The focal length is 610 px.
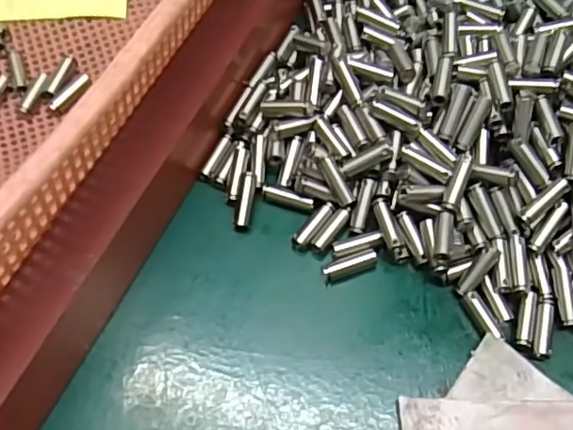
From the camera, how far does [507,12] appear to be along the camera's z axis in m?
0.31

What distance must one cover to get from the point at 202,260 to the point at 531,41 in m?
0.18

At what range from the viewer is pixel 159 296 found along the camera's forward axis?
0.27 meters

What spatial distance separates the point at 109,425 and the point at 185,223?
94 millimetres

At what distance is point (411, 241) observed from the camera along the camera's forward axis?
10.61 inches

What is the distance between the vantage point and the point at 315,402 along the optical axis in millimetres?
244

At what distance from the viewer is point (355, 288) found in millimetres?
270

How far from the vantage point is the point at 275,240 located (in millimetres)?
283

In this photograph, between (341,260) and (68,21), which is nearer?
(341,260)

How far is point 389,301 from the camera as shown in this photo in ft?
0.88

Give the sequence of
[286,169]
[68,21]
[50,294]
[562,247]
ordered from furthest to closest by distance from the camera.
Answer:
[68,21] > [286,169] > [562,247] > [50,294]

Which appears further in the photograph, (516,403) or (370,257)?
(370,257)

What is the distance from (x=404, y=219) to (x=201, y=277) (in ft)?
0.31

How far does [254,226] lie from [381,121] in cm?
7.6

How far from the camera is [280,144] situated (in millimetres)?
292

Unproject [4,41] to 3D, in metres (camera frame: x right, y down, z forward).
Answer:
(-0.147, -0.090, 0.336)

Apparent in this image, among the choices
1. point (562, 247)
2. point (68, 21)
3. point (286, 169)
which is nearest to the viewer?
point (562, 247)

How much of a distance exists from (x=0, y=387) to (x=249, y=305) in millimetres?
99

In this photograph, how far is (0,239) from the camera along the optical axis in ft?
0.72

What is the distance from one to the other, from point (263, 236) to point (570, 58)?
0.17 meters

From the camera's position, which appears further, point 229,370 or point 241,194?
point 241,194

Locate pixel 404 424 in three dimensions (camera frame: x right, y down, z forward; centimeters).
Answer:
(4.6, 8.2, 23.4)

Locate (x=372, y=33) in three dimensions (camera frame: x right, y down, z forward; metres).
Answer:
(0.043, -0.090, 0.308)
